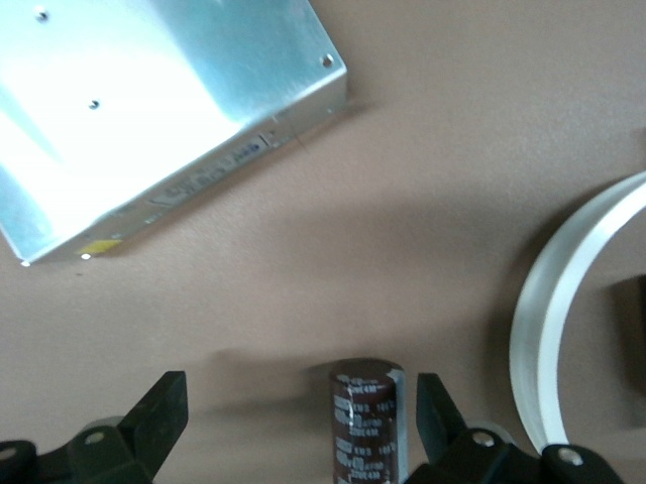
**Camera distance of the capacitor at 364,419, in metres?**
0.142 metres from the camera.

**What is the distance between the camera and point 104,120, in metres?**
Roughly 0.131 metres.

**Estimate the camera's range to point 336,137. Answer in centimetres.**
Estimated at 16.6 centimetres.

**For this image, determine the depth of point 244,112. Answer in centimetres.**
The depth is 12.9 centimetres.

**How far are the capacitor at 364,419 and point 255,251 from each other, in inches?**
Around 3.2 inches.

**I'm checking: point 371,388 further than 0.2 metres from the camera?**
no

